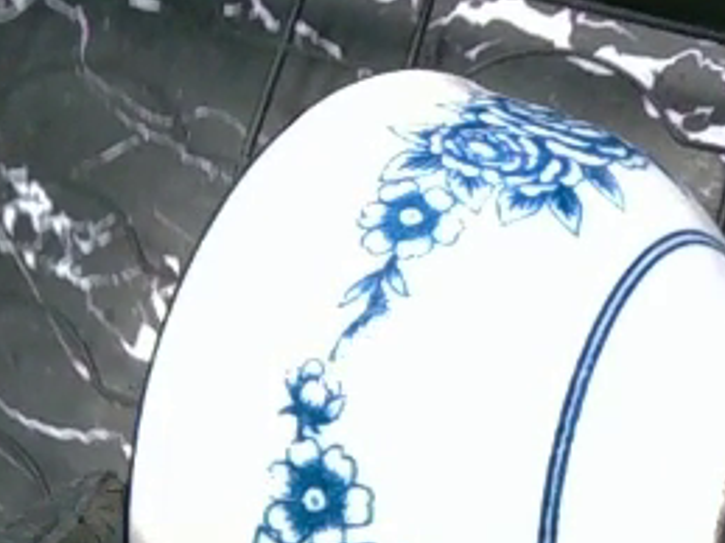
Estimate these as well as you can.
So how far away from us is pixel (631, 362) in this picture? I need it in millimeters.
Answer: 135
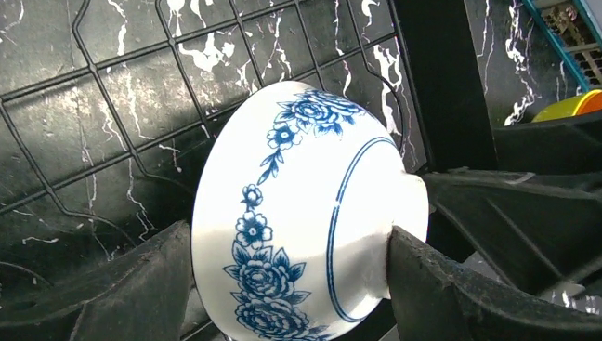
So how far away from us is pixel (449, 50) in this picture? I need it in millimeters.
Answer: 234
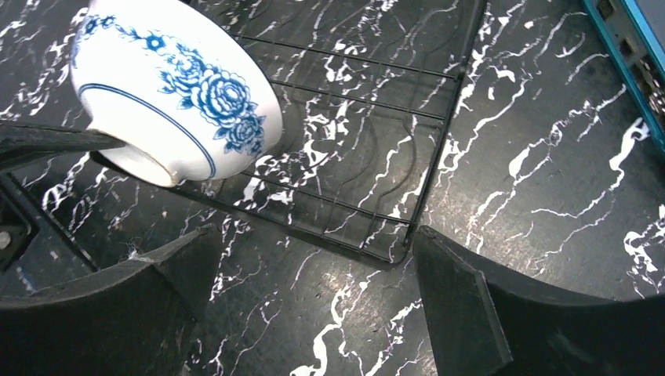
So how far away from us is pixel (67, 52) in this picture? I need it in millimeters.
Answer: 414
